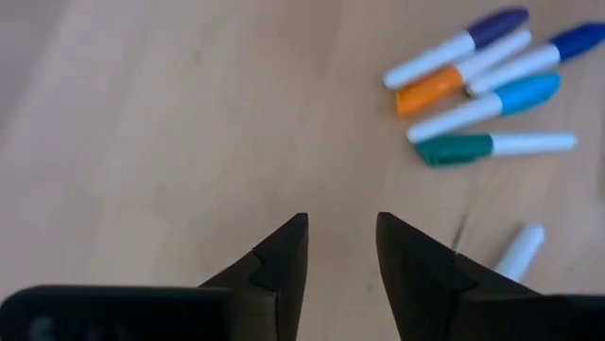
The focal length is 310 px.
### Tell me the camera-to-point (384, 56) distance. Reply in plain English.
Along the camera's viewing axis, point (384, 56) is 7 inches out.

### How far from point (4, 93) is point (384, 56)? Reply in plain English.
The straight-line distance between point (384, 56) and point (4, 93) is 8 inches.

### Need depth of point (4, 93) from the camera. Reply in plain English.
The camera is separated from point (4, 93) by 6 inches.

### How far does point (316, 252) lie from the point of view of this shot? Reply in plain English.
Relative to the camera, point (316, 252) sits at a depth of 6 inches.

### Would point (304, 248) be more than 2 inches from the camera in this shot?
yes

